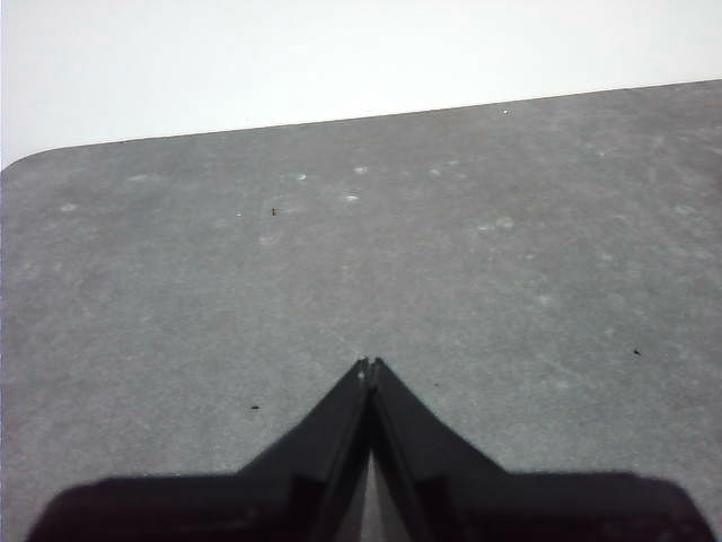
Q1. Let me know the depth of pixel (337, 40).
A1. about 0.668 m

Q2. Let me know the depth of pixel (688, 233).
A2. about 0.401 m

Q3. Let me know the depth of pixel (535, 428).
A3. about 0.256 m

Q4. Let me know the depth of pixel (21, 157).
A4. about 0.702 m

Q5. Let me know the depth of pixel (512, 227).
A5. about 0.427 m

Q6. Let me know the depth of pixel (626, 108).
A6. about 0.666 m

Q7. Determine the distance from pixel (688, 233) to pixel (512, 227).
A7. about 0.132 m

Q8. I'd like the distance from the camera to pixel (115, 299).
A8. about 0.379 m

